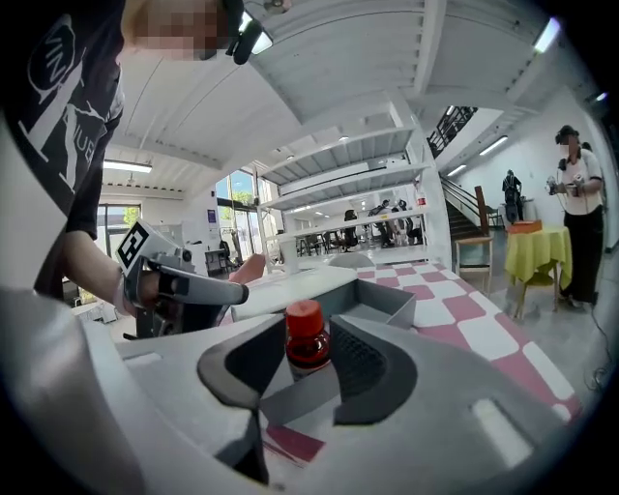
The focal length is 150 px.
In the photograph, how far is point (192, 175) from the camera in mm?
2822

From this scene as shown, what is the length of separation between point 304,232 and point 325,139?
7277 millimetres

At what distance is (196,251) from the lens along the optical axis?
11.150 feet

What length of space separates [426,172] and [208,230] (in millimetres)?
5431

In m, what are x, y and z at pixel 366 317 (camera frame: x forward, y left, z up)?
(0.250, -0.113, -0.140)

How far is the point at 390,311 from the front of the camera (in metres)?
0.232

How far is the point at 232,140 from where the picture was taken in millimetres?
2144

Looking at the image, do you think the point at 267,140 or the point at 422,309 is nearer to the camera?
the point at 422,309

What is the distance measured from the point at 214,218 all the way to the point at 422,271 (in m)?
5.475

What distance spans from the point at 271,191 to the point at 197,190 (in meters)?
4.712

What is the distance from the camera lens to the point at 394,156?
166.2 cm

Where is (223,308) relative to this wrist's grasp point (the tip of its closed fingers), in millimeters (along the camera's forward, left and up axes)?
(70, 107, -37)

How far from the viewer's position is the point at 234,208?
220.58 inches

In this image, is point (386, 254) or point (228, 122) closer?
point (386, 254)

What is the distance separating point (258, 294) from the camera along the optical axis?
0.861 ft

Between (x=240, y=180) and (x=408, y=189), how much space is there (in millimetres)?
6750

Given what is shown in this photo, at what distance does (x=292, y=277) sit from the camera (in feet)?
1.136

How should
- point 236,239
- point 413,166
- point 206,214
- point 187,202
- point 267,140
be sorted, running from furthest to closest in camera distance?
point 236,239 > point 206,214 > point 187,202 > point 267,140 > point 413,166

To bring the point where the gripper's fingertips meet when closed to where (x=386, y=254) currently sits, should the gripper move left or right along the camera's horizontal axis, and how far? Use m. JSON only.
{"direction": "right", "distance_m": 0.893}

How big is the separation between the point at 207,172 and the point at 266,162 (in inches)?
176.64

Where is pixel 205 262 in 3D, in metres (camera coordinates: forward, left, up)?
(3.824, 3.007, -0.546)

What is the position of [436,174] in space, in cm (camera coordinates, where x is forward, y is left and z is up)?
(99.1, -117.9, 63.3)

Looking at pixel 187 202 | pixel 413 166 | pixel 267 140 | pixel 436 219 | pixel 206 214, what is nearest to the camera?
pixel 413 166

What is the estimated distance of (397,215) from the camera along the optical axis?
1208mm

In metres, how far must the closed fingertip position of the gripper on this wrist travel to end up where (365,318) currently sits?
0.203

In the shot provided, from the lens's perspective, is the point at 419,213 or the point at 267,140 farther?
the point at 267,140

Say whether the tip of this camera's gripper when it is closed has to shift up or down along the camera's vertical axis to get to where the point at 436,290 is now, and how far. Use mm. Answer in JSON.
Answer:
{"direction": "down", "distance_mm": 56}
